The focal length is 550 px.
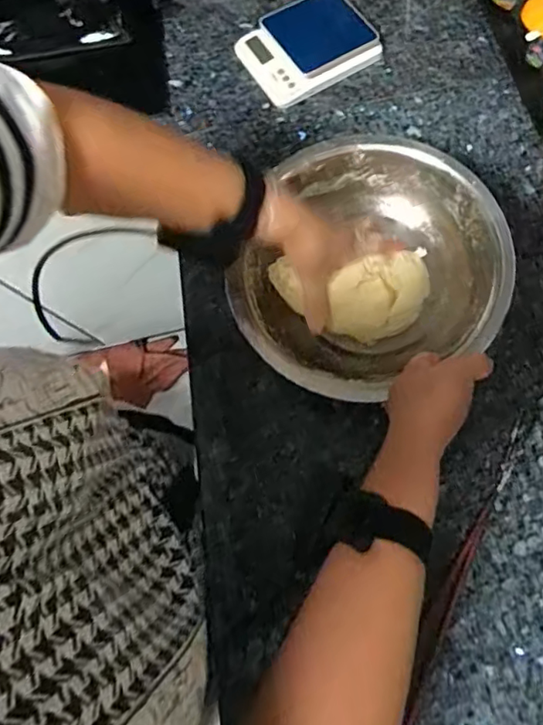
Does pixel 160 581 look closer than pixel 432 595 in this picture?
Yes

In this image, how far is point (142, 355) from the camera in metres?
1.495

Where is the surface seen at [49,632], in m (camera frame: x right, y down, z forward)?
(-0.091, 0.111, 0.313)

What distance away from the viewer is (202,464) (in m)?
0.606

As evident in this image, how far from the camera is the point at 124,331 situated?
4.648 feet

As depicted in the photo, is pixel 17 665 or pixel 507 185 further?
pixel 507 185

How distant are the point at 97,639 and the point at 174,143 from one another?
0.278 meters

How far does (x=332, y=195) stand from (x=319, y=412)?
25.0 cm

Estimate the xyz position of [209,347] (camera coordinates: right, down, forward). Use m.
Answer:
(-0.057, -0.027, 0.627)

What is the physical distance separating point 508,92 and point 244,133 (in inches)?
14.40

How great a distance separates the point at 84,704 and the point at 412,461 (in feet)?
0.791

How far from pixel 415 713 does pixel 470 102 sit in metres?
0.651

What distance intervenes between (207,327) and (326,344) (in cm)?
13.4

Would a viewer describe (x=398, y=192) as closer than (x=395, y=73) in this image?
Yes

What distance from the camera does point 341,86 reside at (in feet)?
2.245

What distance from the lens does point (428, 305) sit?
1.968 ft

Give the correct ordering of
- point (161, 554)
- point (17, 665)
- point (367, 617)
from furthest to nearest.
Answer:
point (161, 554)
point (367, 617)
point (17, 665)

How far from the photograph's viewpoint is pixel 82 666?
1.014ft

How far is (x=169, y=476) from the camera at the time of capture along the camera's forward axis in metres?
0.558

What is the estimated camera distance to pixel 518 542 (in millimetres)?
541

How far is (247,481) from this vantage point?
1.973 ft

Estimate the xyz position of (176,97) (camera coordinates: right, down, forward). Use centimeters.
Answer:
(-12.8, -36.7, 72.5)

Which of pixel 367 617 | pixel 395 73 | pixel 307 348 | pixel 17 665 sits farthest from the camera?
pixel 395 73
